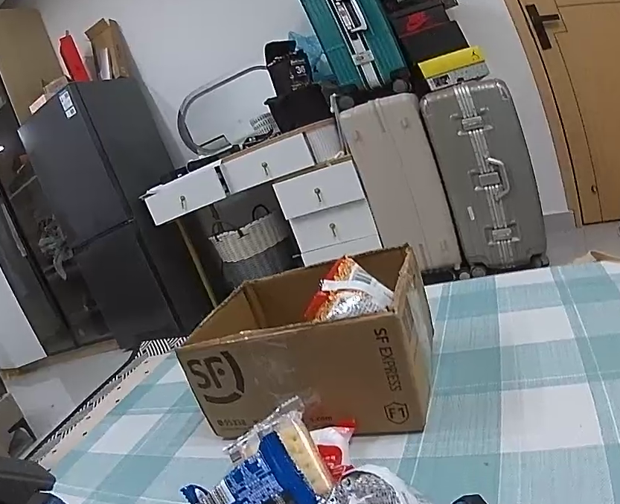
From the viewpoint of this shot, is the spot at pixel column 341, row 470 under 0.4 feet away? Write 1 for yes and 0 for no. 0
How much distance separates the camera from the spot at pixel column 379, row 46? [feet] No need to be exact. Close to 5 feet.
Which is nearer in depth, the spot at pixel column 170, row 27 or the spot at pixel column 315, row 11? The spot at pixel column 315, row 11 is closer to the camera.
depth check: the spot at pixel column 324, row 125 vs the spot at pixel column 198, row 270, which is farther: The spot at pixel column 198, row 270.
